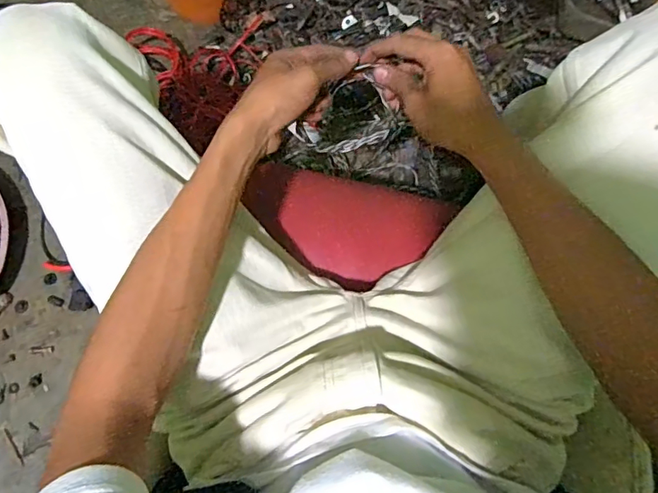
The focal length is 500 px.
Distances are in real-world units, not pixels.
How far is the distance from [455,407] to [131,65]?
37.0 cm

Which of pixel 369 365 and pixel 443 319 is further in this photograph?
pixel 443 319

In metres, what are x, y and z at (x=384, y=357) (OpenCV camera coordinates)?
(0.039, 0.083, 0.390)

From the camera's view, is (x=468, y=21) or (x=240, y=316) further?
(x=468, y=21)

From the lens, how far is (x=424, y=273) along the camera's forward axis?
49.3cm

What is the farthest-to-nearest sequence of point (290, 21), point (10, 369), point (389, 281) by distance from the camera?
point (290, 21) → point (10, 369) → point (389, 281)

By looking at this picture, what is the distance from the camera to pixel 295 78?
40.1 centimetres

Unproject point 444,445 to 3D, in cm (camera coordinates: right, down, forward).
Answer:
(7.9, 14.0, 37.7)

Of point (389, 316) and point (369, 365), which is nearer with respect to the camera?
point (369, 365)

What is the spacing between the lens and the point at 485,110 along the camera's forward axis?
1.299 ft

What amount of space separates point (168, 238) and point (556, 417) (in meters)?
0.350

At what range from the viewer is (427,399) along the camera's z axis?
379 millimetres

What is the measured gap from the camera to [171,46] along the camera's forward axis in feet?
2.738

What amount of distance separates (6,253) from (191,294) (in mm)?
516

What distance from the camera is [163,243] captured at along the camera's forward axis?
0.350 meters

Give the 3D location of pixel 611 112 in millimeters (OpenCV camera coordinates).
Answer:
(209, -102, 399)

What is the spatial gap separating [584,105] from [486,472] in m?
0.284

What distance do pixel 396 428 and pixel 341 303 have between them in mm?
133

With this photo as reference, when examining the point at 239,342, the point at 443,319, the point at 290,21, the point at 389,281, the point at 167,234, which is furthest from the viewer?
the point at 290,21

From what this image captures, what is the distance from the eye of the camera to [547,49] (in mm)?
914

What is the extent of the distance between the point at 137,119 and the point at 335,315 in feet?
0.793

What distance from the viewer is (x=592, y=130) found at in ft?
1.348

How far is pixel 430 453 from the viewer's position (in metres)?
0.372
